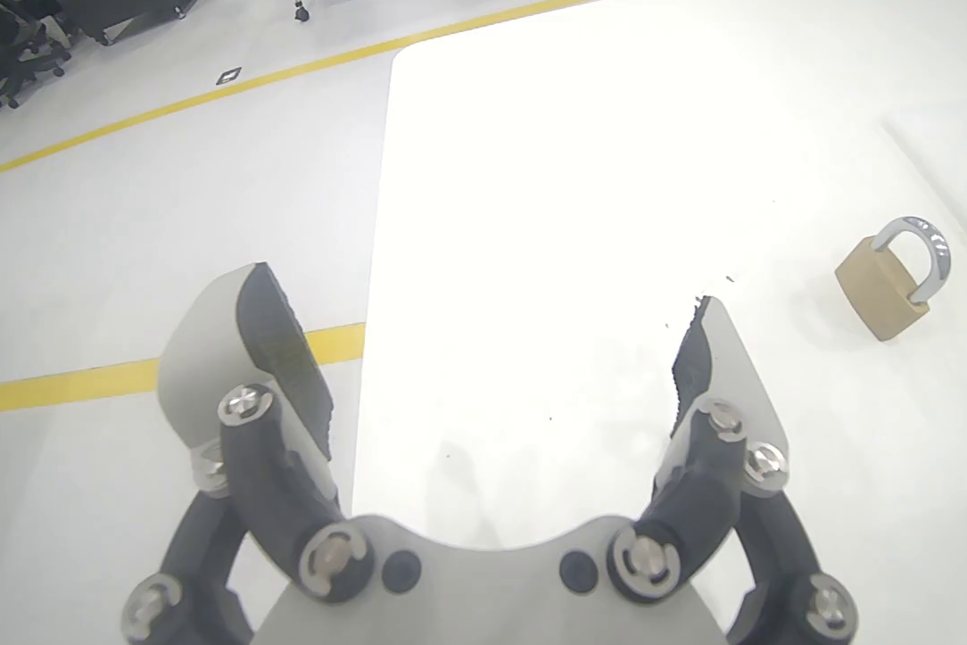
Depth of the silver shackle from the viewer?
a) 0.184 m
b) 0.030 m
c) 0.054 m
d) 0.100 m

a) 0.184 m

Please work out how wide the padlock is.
a) 0.042 m
b) 0.062 m
c) 0.092 m
d) 0.029 m

a) 0.042 m

